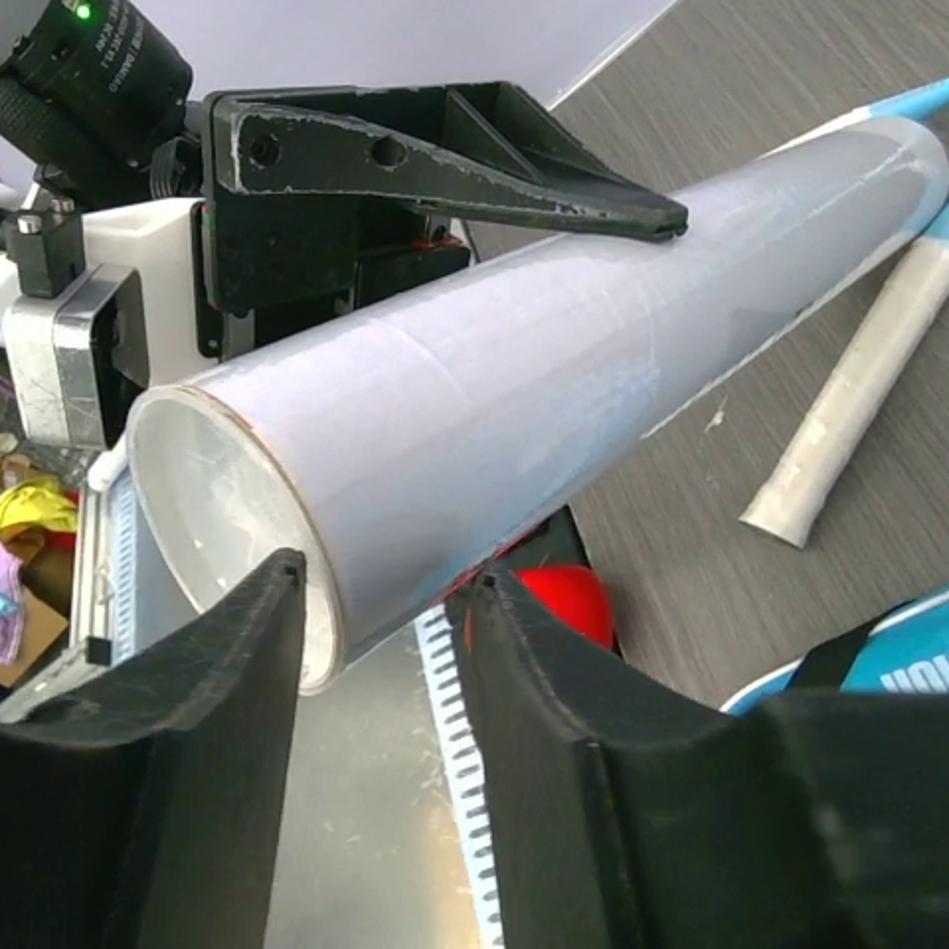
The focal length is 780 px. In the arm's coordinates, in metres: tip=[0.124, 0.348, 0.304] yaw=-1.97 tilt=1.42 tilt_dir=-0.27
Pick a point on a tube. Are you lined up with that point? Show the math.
Tube: pixel (390, 443)
Going straight down, the gripper lands at: (385, 567)
Error right in the image ~ 0.012 m
Error up in the image ~ 0.018 m
Image right, in the arm's axes = (cos(yaw), sin(yaw)) = (cos(-1.97), sin(-1.97)) = (-0.389, -0.921)
Image up, in the arm's axes = (-sin(yaw), cos(yaw)) = (0.921, -0.389)
Move = error right * image right + error up * image up = 0.012 * (-0.389, -0.921) + 0.018 * (0.921, -0.389) = (0.012, -0.018) m
Goal = tip + move = (0.124, 0.348) + (0.012, -0.018) = (0.136, 0.330) m
Length of the move = sqrt(0.012**2 + (-0.018)**2) = 0.022 m
Lined up (within 0.02 m)? 0.022 >= 0.02, so no
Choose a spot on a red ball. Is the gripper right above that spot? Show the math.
Red ball: pixel (570, 592)
Going straight down, the gripper lands at: (385, 567)
Error right in the image ~ -0.084 m (measured parallel to the ground, though from here the point appears right of the landing spot)
Error up in the image ~ 0.080 m (measured parallel to the ground, though from here the point appears below the landing spot)
Image right, in the arm's axes = (cos(yaw), sin(yaw)) = (cos(-1.97), sin(-1.97)) = (-0.389, -0.921)
Image up, in the arm's axes = (-sin(yaw), cos(yaw)) = (0.921, -0.389)
Move = error right * image right + error up * image up = -0.084 * (-0.389, -0.921) + 0.080 * (0.921, -0.389) = (0.106, 0.046) m
Goal = tip + move = (0.124, 0.348) + (0.106, 0.046) = (0.230, 0.394) m
Length of the move = sqrt(0.106**2 + 0.046**2) = 0.116 m
Lined up (within 0.02 m)? 0.116 >= 0.02, so no
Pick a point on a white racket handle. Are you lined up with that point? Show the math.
White racket handle: pixel (785, 505)
Going straight down, the gripper lands at: (385, 567)
Error right in the image ~ 0.018 m
Error up in the image ~ 0.106 m
Image right, in the arm's axes = (cos(yaw), sin(yaw)) = (cos(-1.97), sin(-1.97)) = (-0.389, -0.921)
Image up, in the arm's axes = (-sin(yaw), cos(yaw)) = (0.921, -0.389)
Move = error right * image right + error up * image up = 0.018 * (-0.389, -0.921) + 0.106 * (0.921, -0.389) = (0.091, -0.058) m
Goal = tip + move = (0.124, 0.348) + (0.091, -0.058) = (0.215, 0.290) m
Length of the move = sqrt(0.091**2 + (-0.058)**2) = 0.108 m
Lined up (within 0.02 m)? 0.108 >= 0.02, so no
